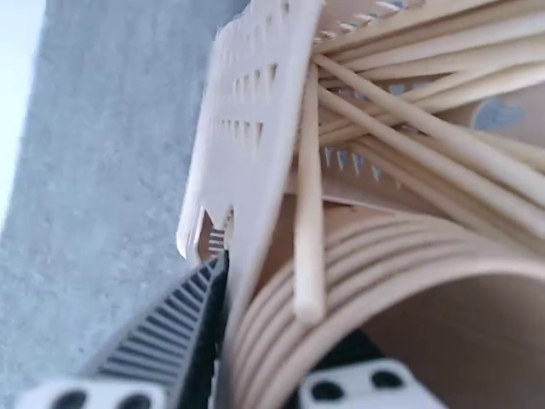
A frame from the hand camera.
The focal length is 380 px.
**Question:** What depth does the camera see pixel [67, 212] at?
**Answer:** Maybe 39.1 cm.

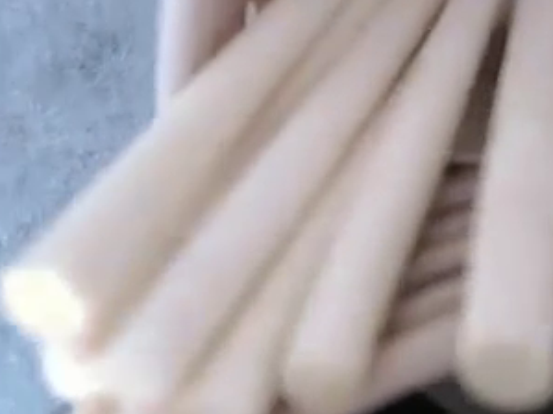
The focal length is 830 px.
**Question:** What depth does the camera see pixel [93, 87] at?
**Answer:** Maybe 26.7 cm.

